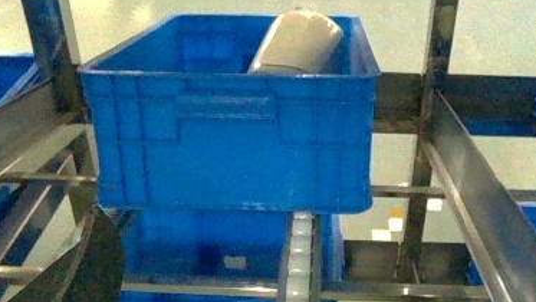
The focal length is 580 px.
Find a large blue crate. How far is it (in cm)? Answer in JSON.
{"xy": [197, 134], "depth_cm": 62.7}
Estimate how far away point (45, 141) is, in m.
0.92
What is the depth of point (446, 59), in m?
0.98
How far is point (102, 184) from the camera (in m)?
0.65
